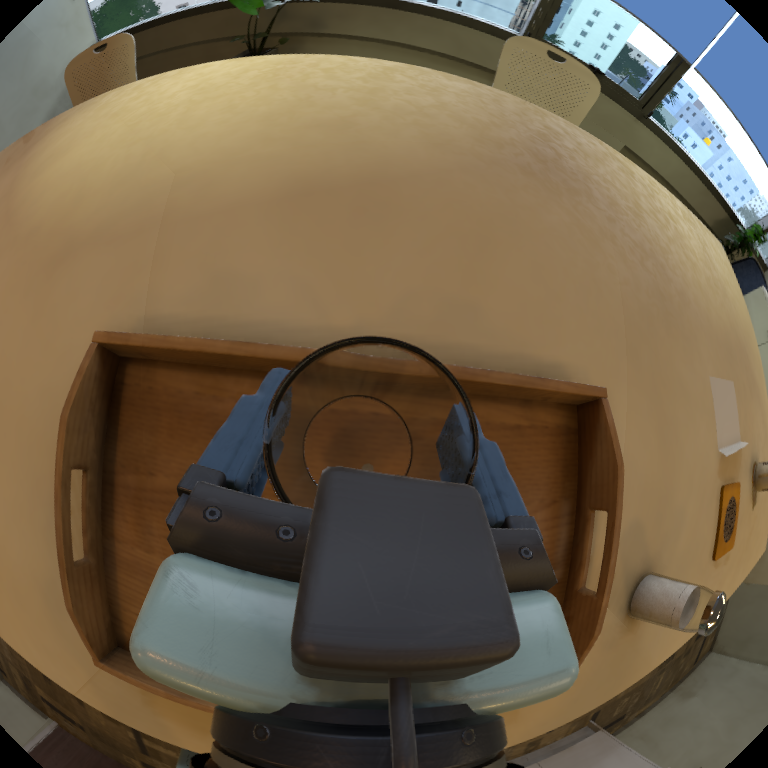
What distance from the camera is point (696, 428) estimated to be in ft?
1.054

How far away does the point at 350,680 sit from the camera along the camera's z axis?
3.2cm

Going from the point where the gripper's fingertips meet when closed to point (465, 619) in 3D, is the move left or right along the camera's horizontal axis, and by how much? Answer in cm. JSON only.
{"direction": "right", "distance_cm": 1.8}

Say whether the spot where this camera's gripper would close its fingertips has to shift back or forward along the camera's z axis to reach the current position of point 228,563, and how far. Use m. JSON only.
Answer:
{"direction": "back", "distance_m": 0.107}

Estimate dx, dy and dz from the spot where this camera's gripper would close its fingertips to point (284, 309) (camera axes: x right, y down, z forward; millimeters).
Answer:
(-78, -77, 94)

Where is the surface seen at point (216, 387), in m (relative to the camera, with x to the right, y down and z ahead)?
(-0.131, 0.003, 0.219)

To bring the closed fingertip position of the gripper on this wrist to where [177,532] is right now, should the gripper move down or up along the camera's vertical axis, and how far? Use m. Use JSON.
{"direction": "down", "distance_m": 0.019}

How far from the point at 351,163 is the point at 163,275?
9.87 inches

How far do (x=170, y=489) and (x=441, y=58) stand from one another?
2.784 meters

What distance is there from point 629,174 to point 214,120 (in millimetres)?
937

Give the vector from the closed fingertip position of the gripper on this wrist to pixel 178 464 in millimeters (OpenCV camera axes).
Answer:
(-153, 50, 42)

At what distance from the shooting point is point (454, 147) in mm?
352

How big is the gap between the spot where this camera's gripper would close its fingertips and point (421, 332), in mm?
131

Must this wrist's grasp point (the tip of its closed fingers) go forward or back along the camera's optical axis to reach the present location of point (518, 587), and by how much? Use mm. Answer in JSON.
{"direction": "back", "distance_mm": 99}

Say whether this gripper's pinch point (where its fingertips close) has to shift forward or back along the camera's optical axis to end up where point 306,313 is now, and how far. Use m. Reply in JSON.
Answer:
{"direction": "forward", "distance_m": 0.097}

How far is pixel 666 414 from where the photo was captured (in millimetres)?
309

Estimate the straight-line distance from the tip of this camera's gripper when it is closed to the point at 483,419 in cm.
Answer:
13.0

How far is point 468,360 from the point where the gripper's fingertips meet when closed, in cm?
14.3

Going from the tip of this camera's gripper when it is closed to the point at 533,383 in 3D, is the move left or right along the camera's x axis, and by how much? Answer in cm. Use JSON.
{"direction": "right", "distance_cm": 12.5}

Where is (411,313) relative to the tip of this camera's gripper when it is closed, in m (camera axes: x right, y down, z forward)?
(0.032, -0.076, 0.113)
